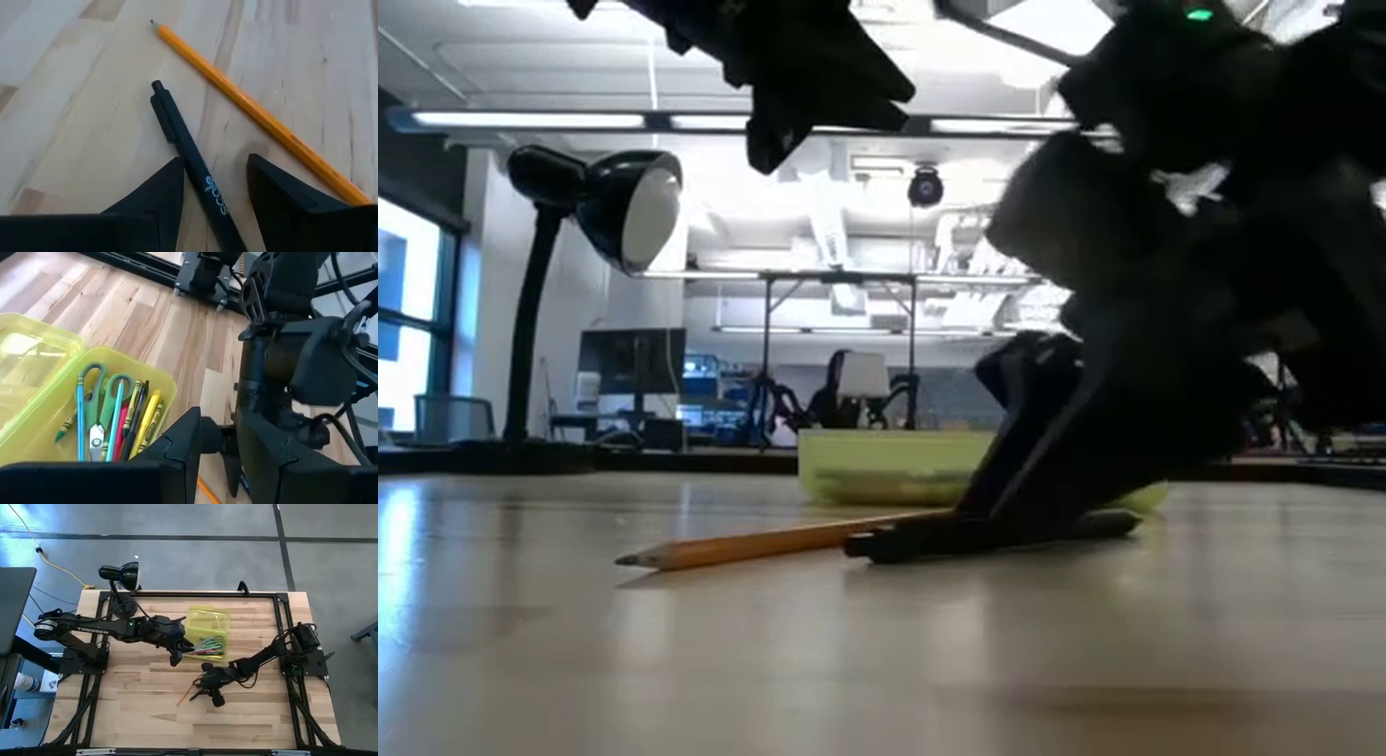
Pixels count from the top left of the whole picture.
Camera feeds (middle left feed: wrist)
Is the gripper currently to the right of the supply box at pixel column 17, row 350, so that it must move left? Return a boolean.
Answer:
true
